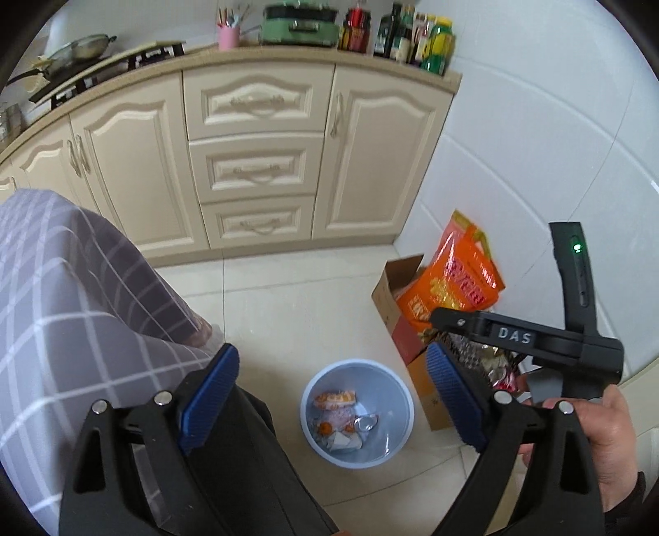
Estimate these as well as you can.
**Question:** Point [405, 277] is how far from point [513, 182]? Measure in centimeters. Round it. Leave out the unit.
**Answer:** 55

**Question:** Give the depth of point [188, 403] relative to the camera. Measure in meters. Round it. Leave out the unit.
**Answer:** 0.07

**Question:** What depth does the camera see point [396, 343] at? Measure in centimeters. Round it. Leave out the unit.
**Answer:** 86

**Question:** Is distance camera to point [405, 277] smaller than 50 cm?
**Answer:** nope

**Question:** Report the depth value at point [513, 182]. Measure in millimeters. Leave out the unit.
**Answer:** 513

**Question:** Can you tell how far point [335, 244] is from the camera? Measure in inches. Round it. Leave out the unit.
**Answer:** 43

